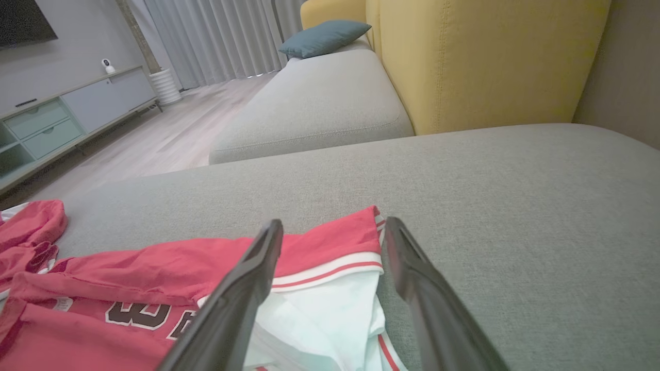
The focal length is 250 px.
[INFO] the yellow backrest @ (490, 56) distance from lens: 44.3 centimetres
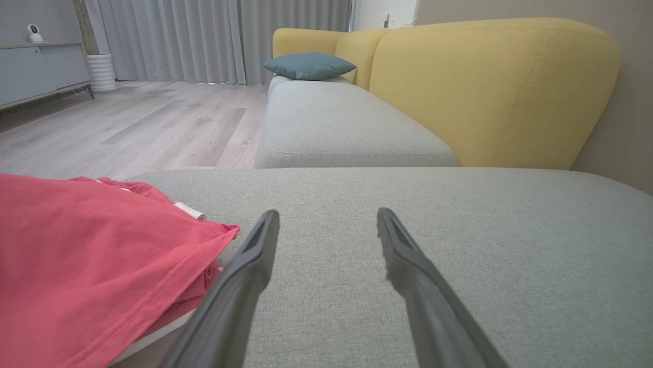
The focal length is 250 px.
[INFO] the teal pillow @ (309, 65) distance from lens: 157.5 centimetres
